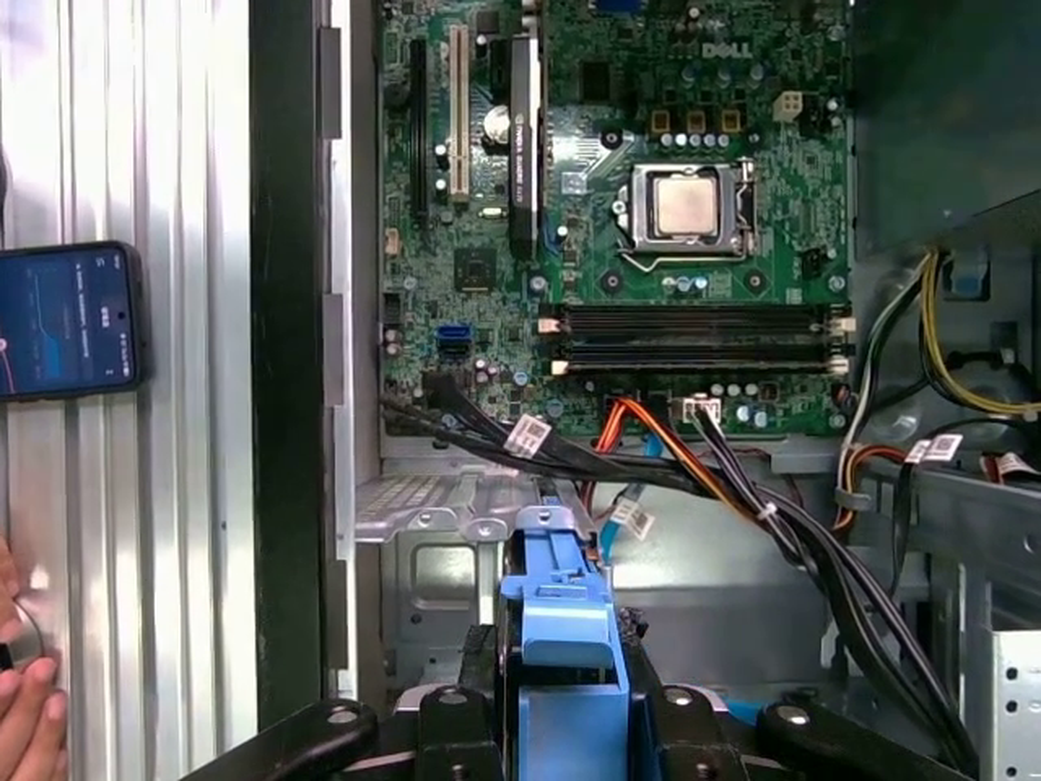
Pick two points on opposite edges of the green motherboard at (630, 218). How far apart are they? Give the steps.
Real size ≈ 24.3 cm
Edges: (384, 218), (849, 218)
Size in pixels = 849 − 384 = 465 px
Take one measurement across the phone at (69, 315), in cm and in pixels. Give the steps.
Real size ≈ 7.9 cm
Edges: (67, 246), (73, 397)
Size in pixels = √((73 − 67)² + (397 − 246)²) = 151 px
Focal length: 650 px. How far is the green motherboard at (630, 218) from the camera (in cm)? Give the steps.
Distance from the camera = focal length × real size ÷ size in pixels = 650 × 24.3 ÷ 465 = 34.0 cm
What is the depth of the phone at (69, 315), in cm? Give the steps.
Distance from the camera = focal length × real size ÷ size in pixels = 650 × 7.9 ÷ 151 = 34.0 cm
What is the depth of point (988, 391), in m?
0.345
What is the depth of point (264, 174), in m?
0.177
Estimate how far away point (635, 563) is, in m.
0.355
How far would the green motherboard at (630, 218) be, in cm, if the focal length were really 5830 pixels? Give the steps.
Distance from the camera = focal length × real size ÷ size in pixels = 5830 × 24.3 ÷ 465 = 304.7 cm
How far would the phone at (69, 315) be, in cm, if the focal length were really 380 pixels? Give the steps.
Distance from the camera = focal length × real size ÷ size in pixels = 380 × 7.9 ÷ 151 = 19.9 cm
